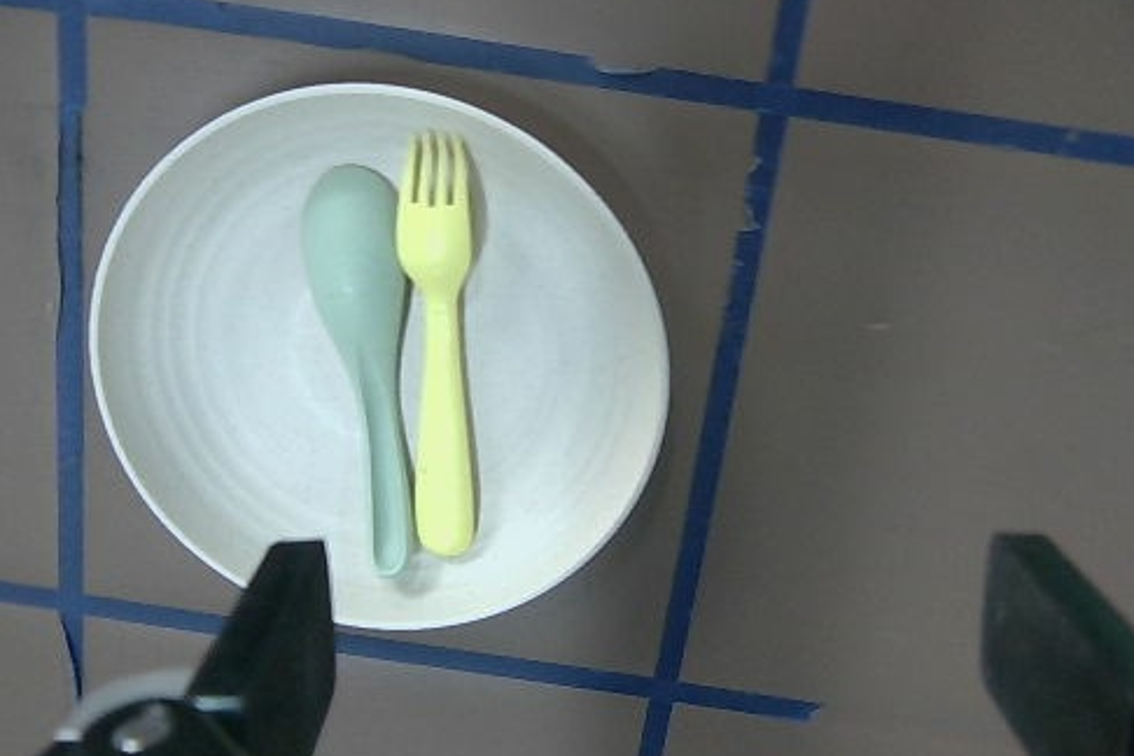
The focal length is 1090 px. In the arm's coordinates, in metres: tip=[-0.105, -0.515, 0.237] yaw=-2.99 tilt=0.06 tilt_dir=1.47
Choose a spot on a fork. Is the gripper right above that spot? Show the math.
Fork: at (435, 246)
Where the gripper would land: (633, 249)
Gap right in the picture ≈ -0.066 m
Gap up in the picture ≈ 0.002 m
Picture right, in the arm's axes = (cos(yaw), sin(yaw)) = (cos(-2.99), sin(-2.99)) = (-0.989, -0.151)
Picture up, in the arm's axes = (-sin(yaw), cos(yaw)) = (0.151, -0.989)
Move = gap right × picture right + gap up × picture up = -0.066 × (-0.989, -0.151) + 0.002 × (0.151, -0.989) = (0.066, 0.008) m
New position = tip + move = (-0.105, -0.515) + (0.066, 0.008) = (-0.039, -0.507) m
Length of the move = √(0.066² + 0.008²) = 0.066 m
Lined up (within 0.02 m)? 0.066 ≥ 0.02, so no
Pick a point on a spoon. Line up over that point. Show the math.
Spoon: at (348, 234)
Where the gripper would land: (633, 249)
Gap right in the picture ≈ -0.095 m
Gap up in the picture ≈ 0.006 m
Picture right, in the arm's axes = (cos(yaw), sin(yaw)) = (cos(-2.99), sin(-2.99)) = (-0.989, -0.151)
Picture up, in the arm's axes = (-sin(yaw), cos(yaw)) = (0.151, -0.989)
Move = gap right × picture right + gap up × picture up = -0.095 × (-0.989, -0.151) + 0.006 × (0.151, -0.989) = (0.095, 0.008) m
New position = tip + move = (-0.105, -0.515) + (0.095, 0.008) = (-0.010, -0.507) m
Length of the move = √(0.095² + 0.008²) = 0.095 m
Lined up already (within 0.02 m)? 0.095 ≥ 0.02, so no
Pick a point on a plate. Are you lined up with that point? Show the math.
Plate: at (218, 374)
Where the gripper would land: (633, 249)
Gap right in the picture ≈ -0.150 m
Gap up in the picture ≈ -0.048 m
Picture right, in the arm's axes = (cos(yaw), sin(yaw)) = (cos(-2.99), sin(-2.99)) = (-0.989, -0.151)
Picture up, in the arm's axes = (-sin(yaw), cos(yaw)) = (0.151, -0.989)
Move = gap right × picture right + gap up × picture up = -0.150 × (-0.989, -0.151) + (-0.048) × (0.151, -0.989) = (0.141, 0.070) m
New position = tip + move = (-0.105, -0.515) + (0.141, 0.070) = (0.036, -0.445) m
Length of the move = √(0.141² + 0.070²) = 0.157 m
Lined up (within 0.02 m)? 0.157 ≥ 0.02, so no
